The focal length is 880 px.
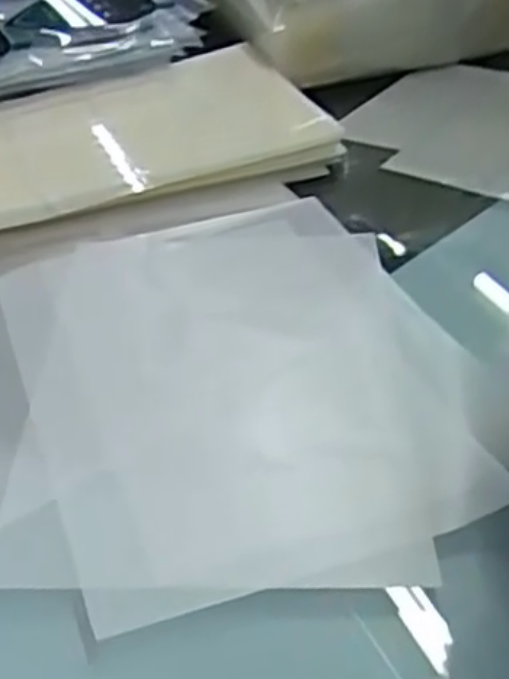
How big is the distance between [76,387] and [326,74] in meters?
0.269

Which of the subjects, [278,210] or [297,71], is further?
[297,71]

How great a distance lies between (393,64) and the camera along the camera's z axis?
52.9cm

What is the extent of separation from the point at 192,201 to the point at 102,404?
5.45 inches

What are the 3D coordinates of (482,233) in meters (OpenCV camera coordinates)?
(0.099, -0.046, 0.404)

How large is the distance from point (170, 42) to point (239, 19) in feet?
0.141

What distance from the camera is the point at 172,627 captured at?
0.756 ft

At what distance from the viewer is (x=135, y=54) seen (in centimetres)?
49.6

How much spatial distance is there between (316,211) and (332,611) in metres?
0.212

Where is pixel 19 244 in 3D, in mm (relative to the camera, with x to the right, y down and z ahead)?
(-106, -43, 395)

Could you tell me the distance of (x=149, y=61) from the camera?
0.500 metres

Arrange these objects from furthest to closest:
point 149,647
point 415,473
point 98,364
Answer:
point 98,364 > point 415,473 > point 149,647

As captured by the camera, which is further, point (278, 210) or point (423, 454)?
point (278, 210)

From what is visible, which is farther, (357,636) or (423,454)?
(423,454)

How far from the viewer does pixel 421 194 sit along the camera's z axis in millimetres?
441

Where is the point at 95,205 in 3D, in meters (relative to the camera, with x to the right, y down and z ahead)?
(-0.072, -0.060, 0.400)

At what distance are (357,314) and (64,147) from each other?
0.238 metres

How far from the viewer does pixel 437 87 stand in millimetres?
504

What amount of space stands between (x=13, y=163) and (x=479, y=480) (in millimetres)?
339

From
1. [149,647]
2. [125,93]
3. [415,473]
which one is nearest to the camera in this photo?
[149,647]

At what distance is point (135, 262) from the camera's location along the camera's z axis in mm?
371

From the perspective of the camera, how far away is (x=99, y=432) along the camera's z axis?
0.958ft

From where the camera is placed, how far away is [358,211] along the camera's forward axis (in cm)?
44.9
